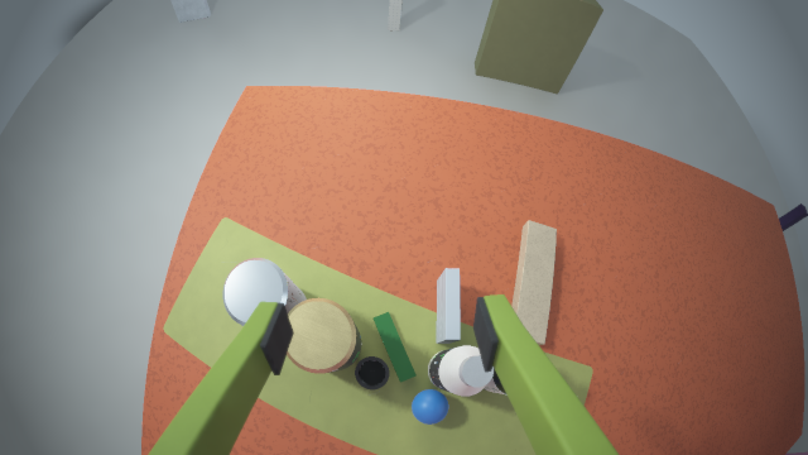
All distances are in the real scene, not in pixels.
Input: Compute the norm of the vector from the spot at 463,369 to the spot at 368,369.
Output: about 6.0 in
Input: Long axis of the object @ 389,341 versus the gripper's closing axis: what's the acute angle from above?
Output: about 69 degrees
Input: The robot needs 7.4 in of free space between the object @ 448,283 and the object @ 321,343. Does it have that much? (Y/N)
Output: N
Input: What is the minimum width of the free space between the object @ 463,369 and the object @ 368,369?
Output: about 1.9 in
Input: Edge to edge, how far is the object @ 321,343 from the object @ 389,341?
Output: about 0.9 in
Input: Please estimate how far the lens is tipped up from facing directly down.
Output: about 25 degrees
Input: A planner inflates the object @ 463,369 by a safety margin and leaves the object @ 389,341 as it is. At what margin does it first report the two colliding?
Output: about 0.6 in
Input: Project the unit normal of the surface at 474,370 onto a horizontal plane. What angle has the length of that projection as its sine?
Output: about 0 degrees
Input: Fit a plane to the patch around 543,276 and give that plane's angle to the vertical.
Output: about 90 degrees
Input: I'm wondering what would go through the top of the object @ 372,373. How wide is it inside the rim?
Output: about 1.3 in
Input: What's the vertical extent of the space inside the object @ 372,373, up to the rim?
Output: about 0.8 in
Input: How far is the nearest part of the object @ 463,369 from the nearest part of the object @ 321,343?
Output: about 3.4 in
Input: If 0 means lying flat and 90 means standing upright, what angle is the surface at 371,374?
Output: about 1 degree
